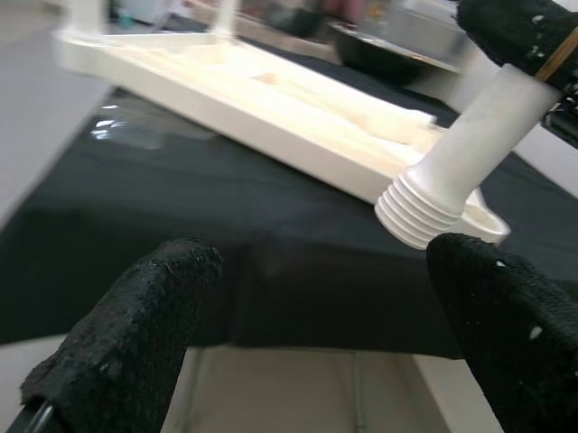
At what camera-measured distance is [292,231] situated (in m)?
0.317

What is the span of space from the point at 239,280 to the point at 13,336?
0.621ft

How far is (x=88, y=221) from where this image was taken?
27.8cm

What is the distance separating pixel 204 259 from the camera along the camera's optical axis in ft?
0.311

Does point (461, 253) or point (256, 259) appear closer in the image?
point (461, 253)

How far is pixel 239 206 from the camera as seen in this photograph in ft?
1.060

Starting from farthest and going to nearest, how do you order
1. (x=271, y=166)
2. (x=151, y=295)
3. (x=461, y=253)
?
(x=271, y=166) → (x=461, y=253) → (x=151, y=295)

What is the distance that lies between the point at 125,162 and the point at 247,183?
0.110 metres

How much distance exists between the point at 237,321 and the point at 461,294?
0.271 meters

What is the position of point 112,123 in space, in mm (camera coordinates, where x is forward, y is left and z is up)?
(374, 186, 94)

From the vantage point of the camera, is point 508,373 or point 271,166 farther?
point 271,166

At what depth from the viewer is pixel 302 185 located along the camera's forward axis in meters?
0.388

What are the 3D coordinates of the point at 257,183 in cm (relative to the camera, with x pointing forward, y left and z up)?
(36.3, 3.4, 3.1)

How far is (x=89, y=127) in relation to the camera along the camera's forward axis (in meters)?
0.356

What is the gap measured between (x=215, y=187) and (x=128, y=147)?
0.093m

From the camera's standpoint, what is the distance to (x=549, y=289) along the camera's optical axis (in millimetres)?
67

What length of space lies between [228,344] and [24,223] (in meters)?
0.193

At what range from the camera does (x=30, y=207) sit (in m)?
0.270

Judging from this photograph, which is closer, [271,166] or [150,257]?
[150,257]

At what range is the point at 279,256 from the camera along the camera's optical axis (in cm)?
31.3

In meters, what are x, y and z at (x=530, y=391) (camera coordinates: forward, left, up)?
(0.063, -0.041, -0.031)

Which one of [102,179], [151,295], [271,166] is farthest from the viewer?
[271,166]

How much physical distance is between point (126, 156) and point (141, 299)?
0.301 meters
